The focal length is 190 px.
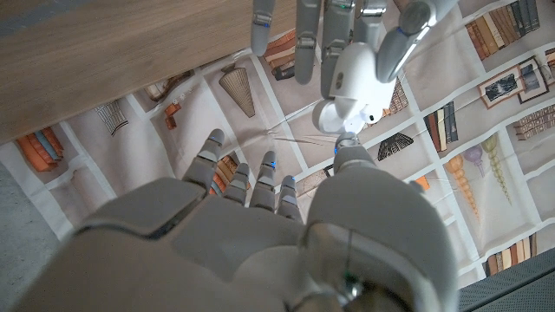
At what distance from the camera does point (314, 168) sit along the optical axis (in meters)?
0.555

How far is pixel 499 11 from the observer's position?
1.722ft

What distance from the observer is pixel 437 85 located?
540 mm

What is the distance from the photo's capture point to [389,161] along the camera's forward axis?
555 millimetres

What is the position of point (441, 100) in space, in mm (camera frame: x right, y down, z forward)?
(451, -163, 541)

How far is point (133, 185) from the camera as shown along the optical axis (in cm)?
53.5

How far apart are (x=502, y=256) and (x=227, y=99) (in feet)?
2.981

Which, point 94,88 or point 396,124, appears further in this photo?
point 396,124

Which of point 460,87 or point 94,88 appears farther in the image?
point 460,87

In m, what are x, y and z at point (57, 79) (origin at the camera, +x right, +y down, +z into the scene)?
(-0.419, -0.145, 0.362)

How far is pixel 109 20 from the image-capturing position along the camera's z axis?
0.976 ft

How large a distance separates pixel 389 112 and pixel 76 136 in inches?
33.34

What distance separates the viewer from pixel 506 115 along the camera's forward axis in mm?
543

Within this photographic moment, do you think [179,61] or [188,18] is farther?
[179,61]

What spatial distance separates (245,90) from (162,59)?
0.641ft

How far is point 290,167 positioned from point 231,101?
233 mm

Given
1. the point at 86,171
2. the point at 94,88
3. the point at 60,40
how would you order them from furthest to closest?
the point at 86,171, the point at 94,88, the point at 60,40

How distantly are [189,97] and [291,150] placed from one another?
0.305 m

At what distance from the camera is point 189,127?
52.0cm

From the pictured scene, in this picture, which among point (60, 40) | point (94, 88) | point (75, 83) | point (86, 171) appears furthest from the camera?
point (86, 171)

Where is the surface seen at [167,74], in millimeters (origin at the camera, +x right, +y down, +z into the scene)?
(-286, -205, 486)

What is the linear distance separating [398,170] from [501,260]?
1.328ft

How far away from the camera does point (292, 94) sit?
0.527m
